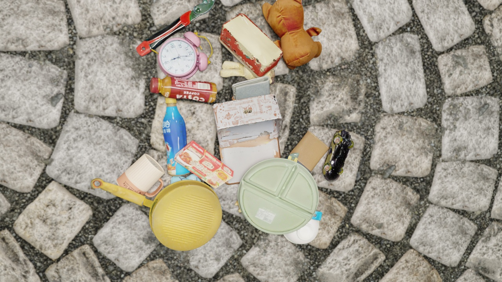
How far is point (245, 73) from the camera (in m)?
0.985
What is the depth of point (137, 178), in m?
0.968
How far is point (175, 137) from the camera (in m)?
0.976
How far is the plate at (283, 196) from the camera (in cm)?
100.9
